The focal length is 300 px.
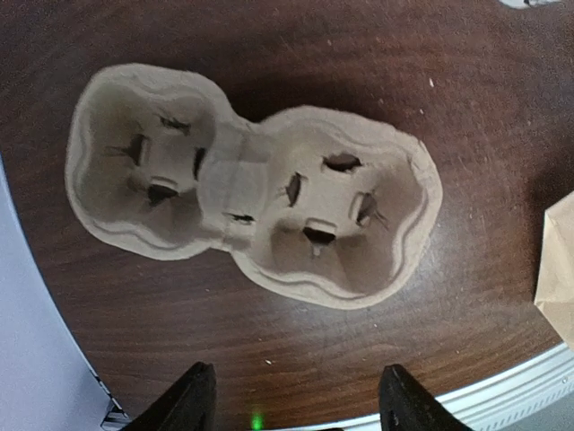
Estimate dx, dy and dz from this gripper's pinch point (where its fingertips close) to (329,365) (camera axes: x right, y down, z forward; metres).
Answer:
(0.028, 0.067, 0.145)

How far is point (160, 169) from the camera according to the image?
0.19 meters

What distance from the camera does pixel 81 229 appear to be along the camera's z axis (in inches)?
8.15

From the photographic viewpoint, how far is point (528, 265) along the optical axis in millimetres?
209

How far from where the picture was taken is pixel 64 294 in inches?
8.93

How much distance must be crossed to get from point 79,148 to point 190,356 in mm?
190

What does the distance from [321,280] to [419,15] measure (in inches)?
7.28

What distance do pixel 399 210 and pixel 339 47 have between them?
109mm

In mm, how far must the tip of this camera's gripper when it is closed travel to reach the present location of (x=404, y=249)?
94

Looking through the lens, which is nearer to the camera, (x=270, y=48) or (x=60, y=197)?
(x=270, y=48)

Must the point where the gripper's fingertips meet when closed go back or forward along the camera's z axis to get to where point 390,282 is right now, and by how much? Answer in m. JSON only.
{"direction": "forward", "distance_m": 0.069}

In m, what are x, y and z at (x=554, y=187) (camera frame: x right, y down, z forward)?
(0.219, -0.032, 0.188)

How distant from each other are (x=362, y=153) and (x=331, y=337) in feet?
0.49

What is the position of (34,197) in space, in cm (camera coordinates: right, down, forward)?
(-23.3, -2.4, 20.0)

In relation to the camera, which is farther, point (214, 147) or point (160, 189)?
point (160, 189)

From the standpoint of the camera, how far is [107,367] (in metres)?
0.25

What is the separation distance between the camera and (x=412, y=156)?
14.1 centimetres

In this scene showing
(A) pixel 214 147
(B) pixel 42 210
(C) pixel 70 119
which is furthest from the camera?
(B) pixel 42 210

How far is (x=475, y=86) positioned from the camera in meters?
0.17

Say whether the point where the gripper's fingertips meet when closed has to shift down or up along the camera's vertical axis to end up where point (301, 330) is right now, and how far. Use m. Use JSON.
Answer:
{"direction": "down", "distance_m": 0.030}

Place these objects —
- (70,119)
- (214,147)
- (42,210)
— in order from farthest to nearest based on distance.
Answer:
(42,210) → (70,119) → (214,147)

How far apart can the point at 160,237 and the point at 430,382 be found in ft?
0.88

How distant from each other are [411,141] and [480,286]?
0.15 m

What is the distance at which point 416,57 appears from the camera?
0.17 meters

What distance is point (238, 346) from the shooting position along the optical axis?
23.4 cm

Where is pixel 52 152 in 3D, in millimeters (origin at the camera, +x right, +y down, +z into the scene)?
(-199, -59, 188)
